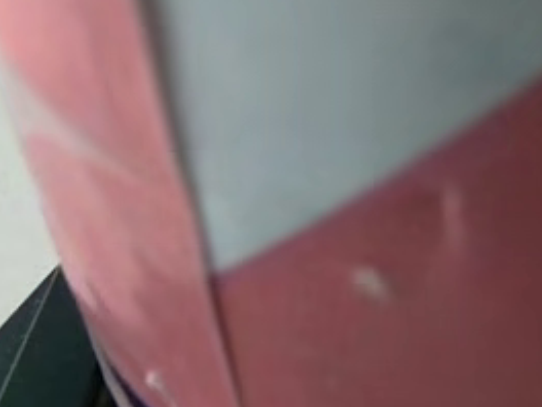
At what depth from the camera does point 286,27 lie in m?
0.05

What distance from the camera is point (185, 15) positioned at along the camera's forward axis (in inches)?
1.88

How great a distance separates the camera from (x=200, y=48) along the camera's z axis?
48mm

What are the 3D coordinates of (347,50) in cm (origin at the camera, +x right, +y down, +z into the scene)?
(0.4, -0.9, 4.6)

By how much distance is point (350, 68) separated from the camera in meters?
0.05

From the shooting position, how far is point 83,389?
6.9cm

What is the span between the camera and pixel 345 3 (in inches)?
1.77

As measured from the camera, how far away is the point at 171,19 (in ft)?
0.16

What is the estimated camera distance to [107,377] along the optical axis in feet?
0.23

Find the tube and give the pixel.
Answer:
(495, 140)
